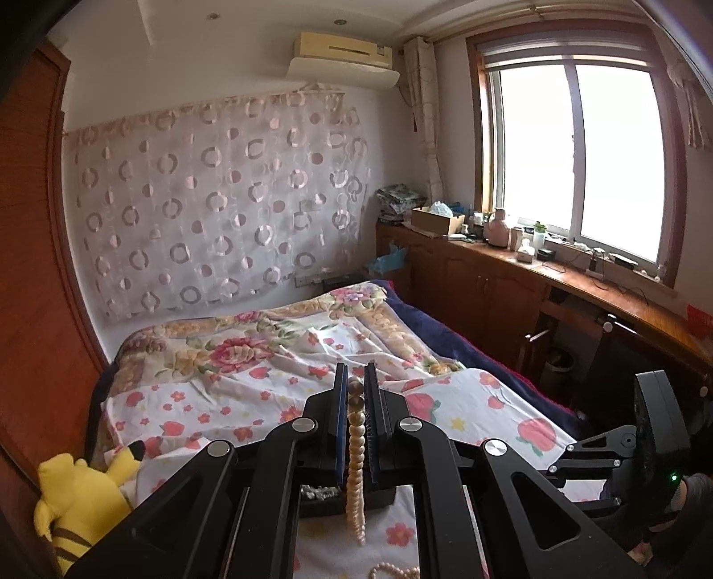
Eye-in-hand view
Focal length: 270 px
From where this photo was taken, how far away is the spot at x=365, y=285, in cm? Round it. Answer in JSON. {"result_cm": 151}
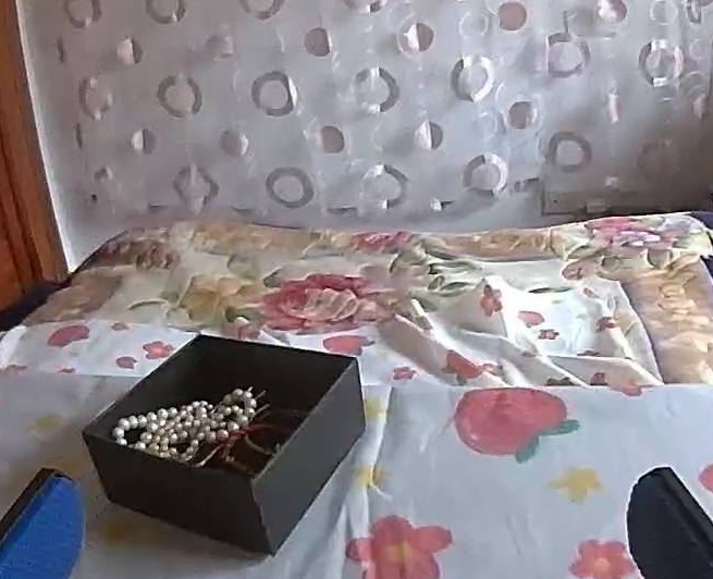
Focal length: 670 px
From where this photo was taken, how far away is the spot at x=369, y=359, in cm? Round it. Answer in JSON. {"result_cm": 104}
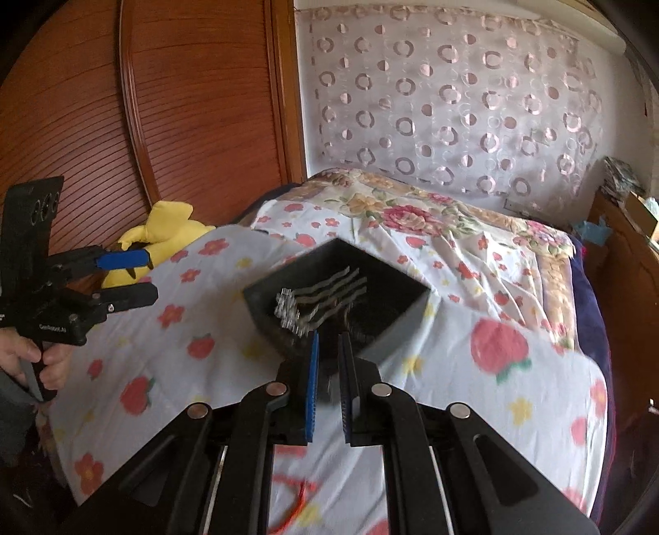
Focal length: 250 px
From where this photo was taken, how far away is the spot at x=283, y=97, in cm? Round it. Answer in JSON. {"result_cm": 100}
